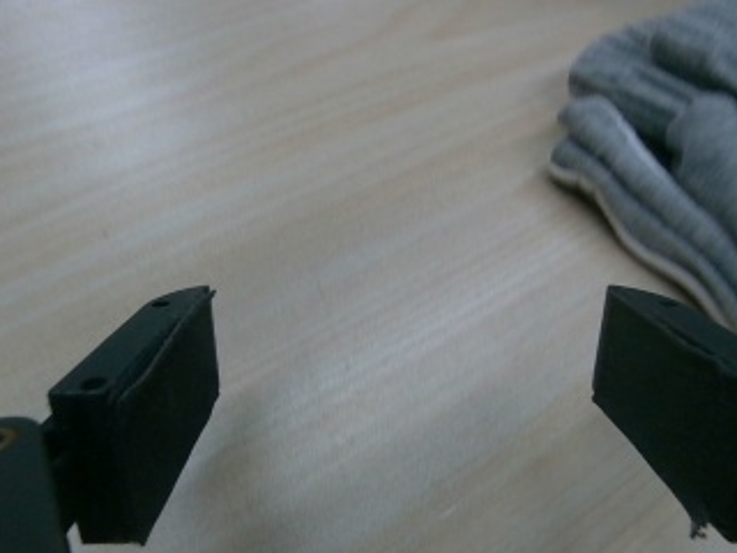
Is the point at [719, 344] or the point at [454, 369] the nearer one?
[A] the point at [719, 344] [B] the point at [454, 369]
A
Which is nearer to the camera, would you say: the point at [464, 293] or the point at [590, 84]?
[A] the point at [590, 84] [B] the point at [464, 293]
B
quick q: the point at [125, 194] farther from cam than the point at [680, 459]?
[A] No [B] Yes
B
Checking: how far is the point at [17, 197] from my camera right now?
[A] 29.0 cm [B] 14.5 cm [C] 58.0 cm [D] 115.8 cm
B
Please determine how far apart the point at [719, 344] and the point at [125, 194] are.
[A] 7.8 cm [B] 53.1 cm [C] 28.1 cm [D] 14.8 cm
D
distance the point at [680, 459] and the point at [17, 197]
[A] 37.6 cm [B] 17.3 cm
B
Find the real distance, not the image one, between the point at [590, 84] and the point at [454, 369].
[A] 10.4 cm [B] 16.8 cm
A
